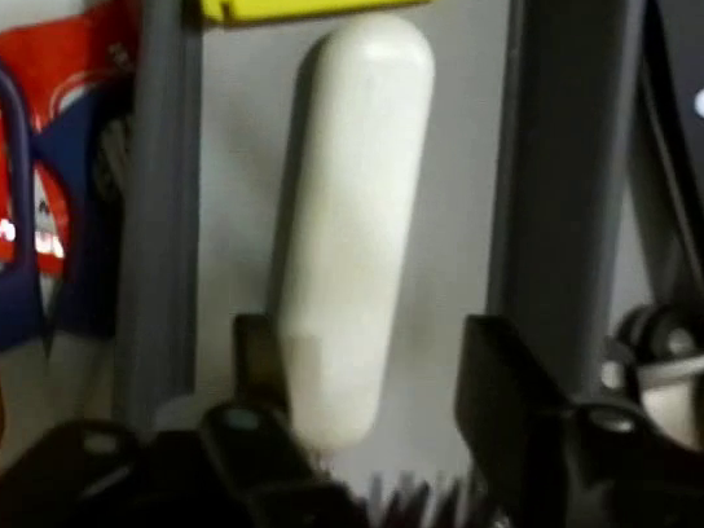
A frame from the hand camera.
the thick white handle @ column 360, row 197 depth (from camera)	0.244 meters
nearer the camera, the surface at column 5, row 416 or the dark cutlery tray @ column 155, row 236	the dark cutlery tray @ column 155, row 236
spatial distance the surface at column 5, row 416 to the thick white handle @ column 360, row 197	0.111 meters
